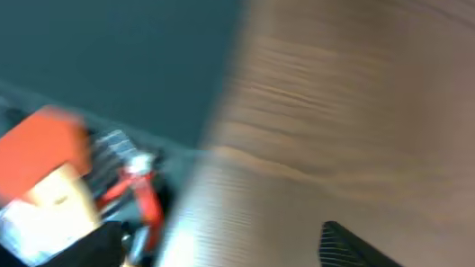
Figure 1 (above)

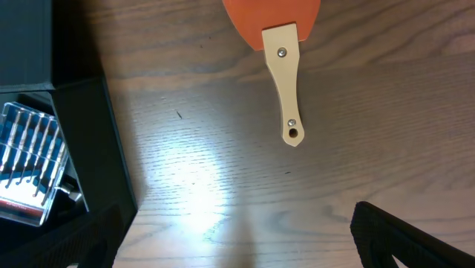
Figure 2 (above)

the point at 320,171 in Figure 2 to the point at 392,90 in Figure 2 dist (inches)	4.9
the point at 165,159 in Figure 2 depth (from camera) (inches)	11.6
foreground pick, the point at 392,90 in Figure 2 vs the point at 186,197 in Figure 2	point at 392,90 in Figure 2
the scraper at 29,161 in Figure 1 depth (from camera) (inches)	9.2
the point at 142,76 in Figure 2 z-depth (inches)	10.2
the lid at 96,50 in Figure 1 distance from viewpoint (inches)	8.0
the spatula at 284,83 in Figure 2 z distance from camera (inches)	9.8
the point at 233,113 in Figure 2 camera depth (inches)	10.9
